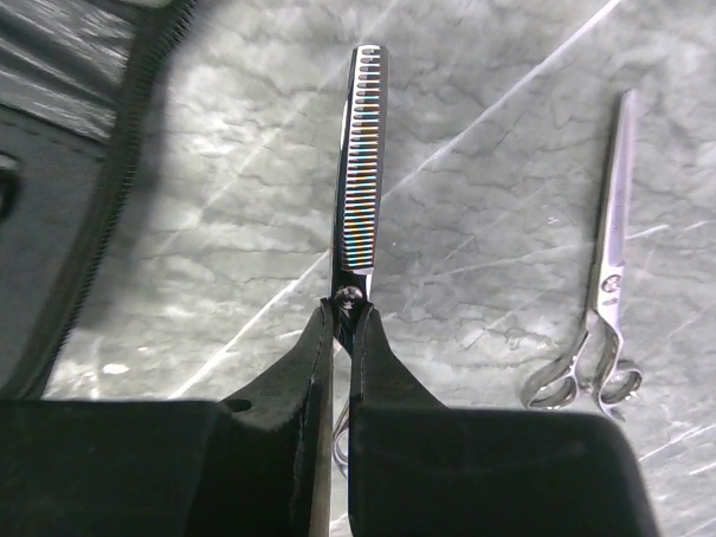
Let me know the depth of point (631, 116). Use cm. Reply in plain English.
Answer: Close to 14.3 centimetres.
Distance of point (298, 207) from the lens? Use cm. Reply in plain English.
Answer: The camera is 14.9 centimetres from point (298, 207).
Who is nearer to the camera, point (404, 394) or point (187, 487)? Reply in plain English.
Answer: Point (187, 487), by the look of it.
